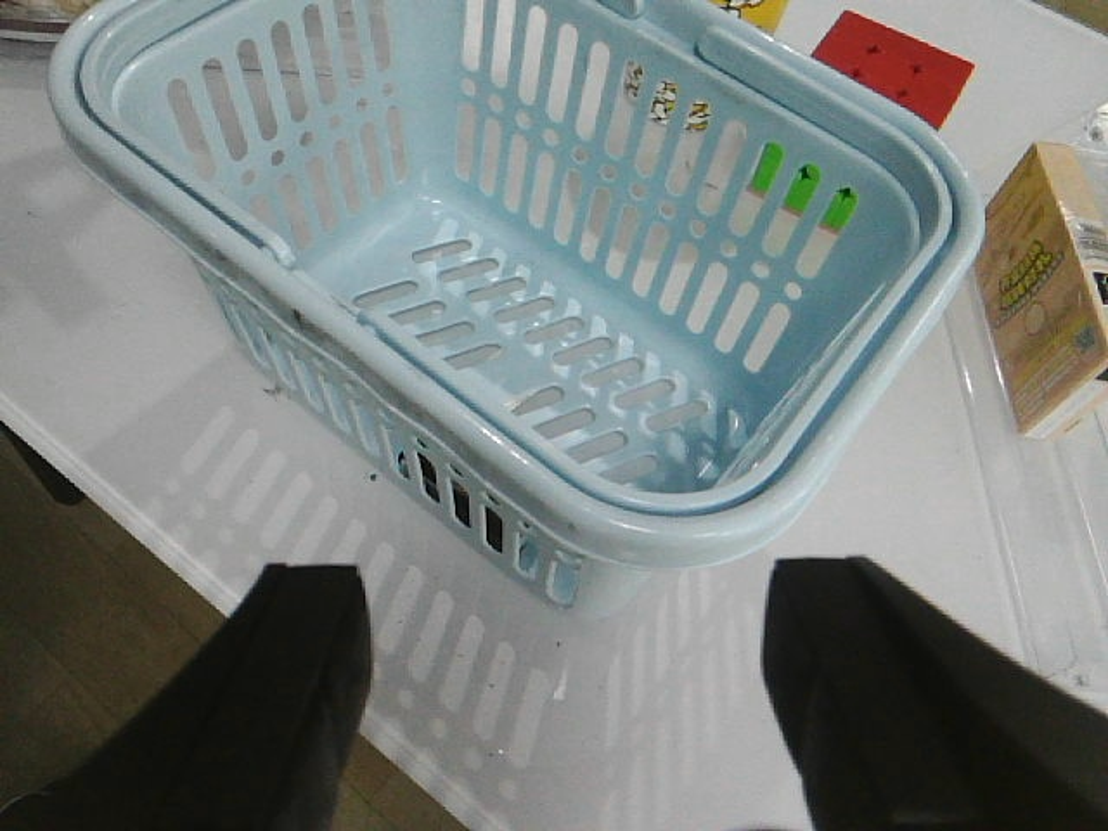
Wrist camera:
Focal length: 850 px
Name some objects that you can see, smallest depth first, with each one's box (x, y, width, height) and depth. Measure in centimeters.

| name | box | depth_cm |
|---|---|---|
| clear plastic container | [949, 106, 159, 606] | 47.2 |
| brown cardboard box | [976, 144, 132, 294] | 48.5 |
| light blue plastic basket | [50, 0, 932, 608] | 49.5 |
| red card | [814, 12, 161, 116] | 52.0 |

